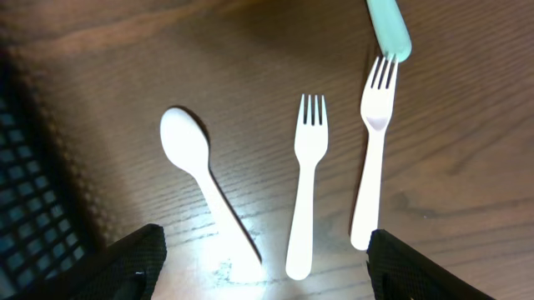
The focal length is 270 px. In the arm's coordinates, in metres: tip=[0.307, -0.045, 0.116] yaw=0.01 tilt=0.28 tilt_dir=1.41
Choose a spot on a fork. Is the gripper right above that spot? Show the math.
Fork: at (379, 90)
Spot straight below the gripper: (257, 166)
Offset right in the picture ≈ 0.095 m
Offset up in the picture ≈ 0.062 m
Picture right, in the arm's axes = (cos(yaw), sin(yaw)) = (cos(0.01), sin(0.01)) = (1.000, 0.010)
Picture up, in the arm's axes = (-sin(yaw), cos(yaw)) = (-0.010, 1.000)
Move = offset right * picture right + offset up * picture up = 0.095 * (1.000, 0.010) + 0.062 * (-0.010, 1.000) = (0.094, 0.063) m
Goal = tip + move = (0.307, -0.045) + (0.094, 0.063) = (0.401, 0.018) m
Length of the move = sqrt(0.094^2 + 0.063^2) = 0.113 m
Lined up (within 0.02 m)? 0.113 >= 0.02, so no
